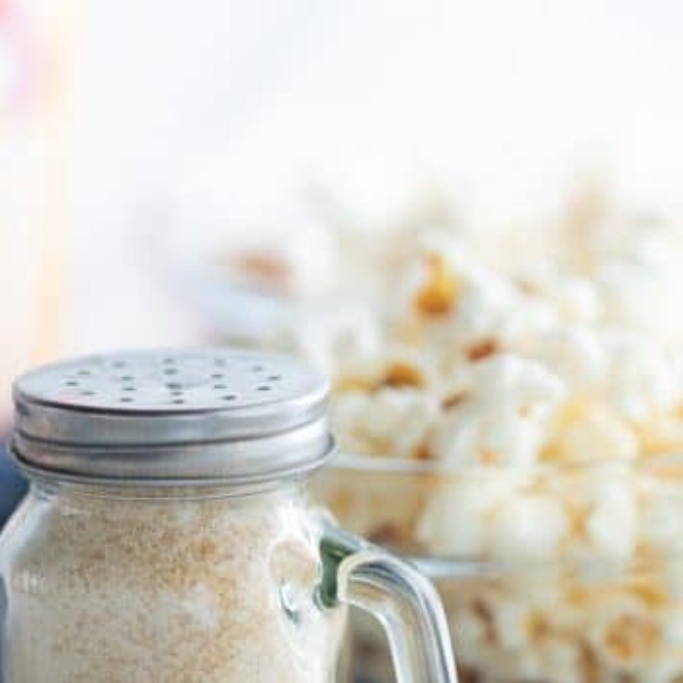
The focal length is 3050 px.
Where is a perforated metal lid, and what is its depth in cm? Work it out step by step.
Pixel: (172, 418)
Opposite edges: (16, 418), (324, 414)
Apparent span = √((324 − 16)² + (418 − 414)²) = 308 px
True span ≈ 4.6 cm
Depth = focal length × true span / apparent span = 3050 × 4.6 / 308 = 45.6 cm
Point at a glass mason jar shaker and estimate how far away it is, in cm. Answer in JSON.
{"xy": [194, 654], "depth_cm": 45.0}
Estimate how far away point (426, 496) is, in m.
0.526
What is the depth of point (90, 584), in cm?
45.2
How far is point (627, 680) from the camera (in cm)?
53.5
